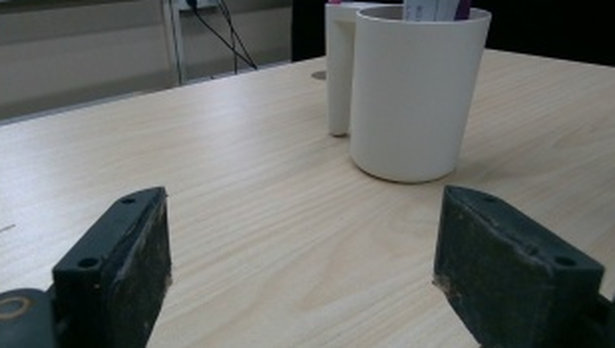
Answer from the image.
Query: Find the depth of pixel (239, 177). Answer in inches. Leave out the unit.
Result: 11.3
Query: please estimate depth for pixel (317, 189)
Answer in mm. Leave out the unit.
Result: 273
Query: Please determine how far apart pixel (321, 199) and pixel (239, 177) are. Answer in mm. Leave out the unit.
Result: 60
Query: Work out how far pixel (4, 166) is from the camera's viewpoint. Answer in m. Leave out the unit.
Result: 0.301
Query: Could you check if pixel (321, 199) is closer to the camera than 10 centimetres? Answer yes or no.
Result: no
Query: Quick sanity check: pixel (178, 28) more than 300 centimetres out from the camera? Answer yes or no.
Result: no
